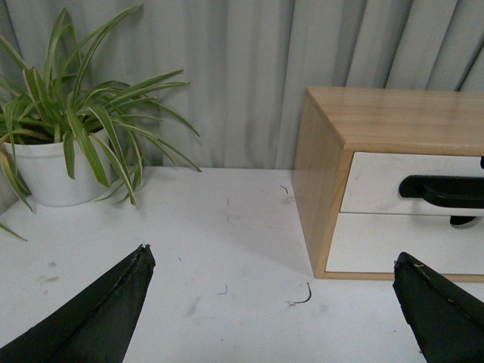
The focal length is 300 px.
**The drawer at <378, 182>, left of the hand or right of it?
(A) left (B) right**
(B) right

**Still short of the drawer at <378, 182> after the jaws advance 50 centimeters straight ahead?
(A) No (B) Yes**
(A) No

